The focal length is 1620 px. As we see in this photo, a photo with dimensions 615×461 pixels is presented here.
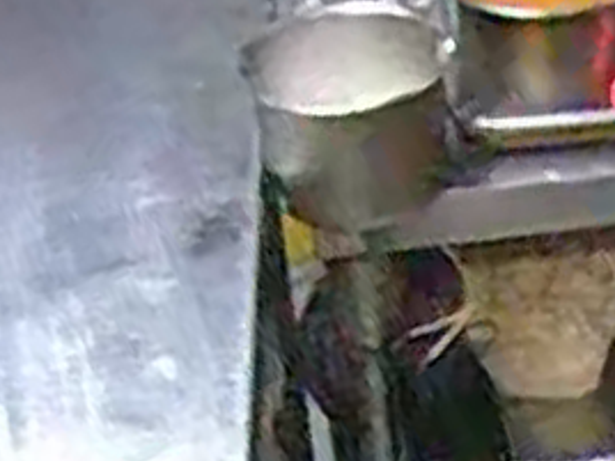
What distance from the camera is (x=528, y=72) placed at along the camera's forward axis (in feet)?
3.085

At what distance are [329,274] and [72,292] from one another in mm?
178

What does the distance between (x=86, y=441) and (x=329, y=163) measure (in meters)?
0.237

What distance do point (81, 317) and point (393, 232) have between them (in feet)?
0.712

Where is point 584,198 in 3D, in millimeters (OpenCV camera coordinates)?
(166, -20, 966)

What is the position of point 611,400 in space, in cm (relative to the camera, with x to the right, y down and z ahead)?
(23.5, 13.1, 123.5)

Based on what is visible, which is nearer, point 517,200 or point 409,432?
point 517,200

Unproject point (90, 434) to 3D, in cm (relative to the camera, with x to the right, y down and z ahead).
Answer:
(-10.1, 9.6, 76.7)

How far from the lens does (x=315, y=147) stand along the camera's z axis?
3.002 ft

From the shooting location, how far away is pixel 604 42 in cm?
94.7

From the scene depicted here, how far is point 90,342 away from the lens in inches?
32.09

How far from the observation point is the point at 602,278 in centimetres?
119.4

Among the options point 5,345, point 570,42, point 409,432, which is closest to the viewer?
point 5,345

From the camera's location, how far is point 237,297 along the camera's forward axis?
0.849 metres

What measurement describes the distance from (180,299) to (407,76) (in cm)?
19.2

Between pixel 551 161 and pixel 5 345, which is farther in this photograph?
pixel 551 161

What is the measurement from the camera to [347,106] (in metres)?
0.917

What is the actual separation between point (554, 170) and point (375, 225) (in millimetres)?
111

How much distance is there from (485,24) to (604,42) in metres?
0.072

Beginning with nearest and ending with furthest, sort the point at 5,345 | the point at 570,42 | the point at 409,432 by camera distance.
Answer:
the point at 5,345 < the point at 570,42 < the point at 409,432

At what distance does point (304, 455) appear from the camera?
1054 millimetres

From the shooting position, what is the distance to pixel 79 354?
811 millimetres

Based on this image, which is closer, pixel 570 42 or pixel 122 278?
pixel 122 278
